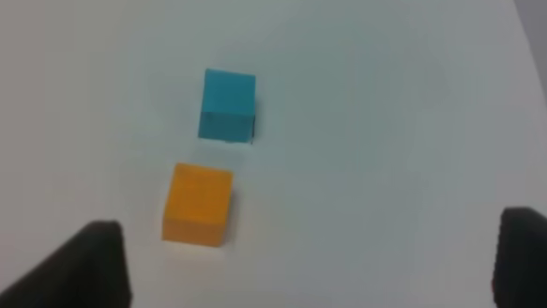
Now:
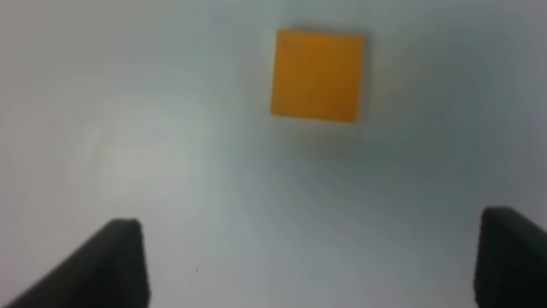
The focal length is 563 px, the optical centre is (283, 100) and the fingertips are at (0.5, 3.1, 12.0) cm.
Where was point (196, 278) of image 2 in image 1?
out of view
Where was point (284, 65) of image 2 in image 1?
[178, 183]
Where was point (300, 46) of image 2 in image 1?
[190, 173]
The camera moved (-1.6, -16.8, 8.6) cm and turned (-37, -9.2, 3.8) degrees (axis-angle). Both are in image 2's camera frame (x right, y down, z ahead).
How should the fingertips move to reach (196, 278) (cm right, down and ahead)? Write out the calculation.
In image 1: out of view, so can't triangulate
Estimated depth ≈ 29.5 cm
Right of the camera = (x − centre x) × depth / focal length = (196 − 283) × 29.5 / 563 = -4.6 cm
Down from the camera = (y − centre y) × depth / focal length = (278 − 100) × 29.5 / 563 = 9.3 cm
From the fingertips = (right, down, depth) − fingertips = (-4.6, 9.3, 29.5) − (0.5, 3.1, 12.0) = (-5.1, 6.2, 17.5) cm
If I closed now, would that point be between the fingertips? no
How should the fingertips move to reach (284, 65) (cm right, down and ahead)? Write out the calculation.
In image 1: (178, 183)
Lens distortion: small
Corrected for the turn = (178, 183) rotated by (37, 9.2, -3.8) degrees = (259, -201)
Parallax in y = -201 − 65 = -266 px
Pixels from centre = -201 − 100 = -301 px
Depth = (focal length × move down − pixels from centre × move ahead) / parallax = (563 × (-16.8) − (-301) × 8.6) / (-266) = (-9458.4 − (-2588.6)) / (-266) = -6869.8 / (-266) = 25.8 cm
Right of the camera = (x − centre x) × depth / focal length = (284 − 283) × 25.8 / 563 = 0.0 cm
Down from the camera = (y − centre y) × depth / focal length = (65 − 100) × 25.8 / 563 = -1.6 cm
From the fingertips = (right, down, depth) − fingertips = (0.0, -1.6, 25.8) − (0.5, 3.1, 12.0) = (-0.5, -4.7, 13.8) cm
If I closed now, would that point be between the fingertips? no
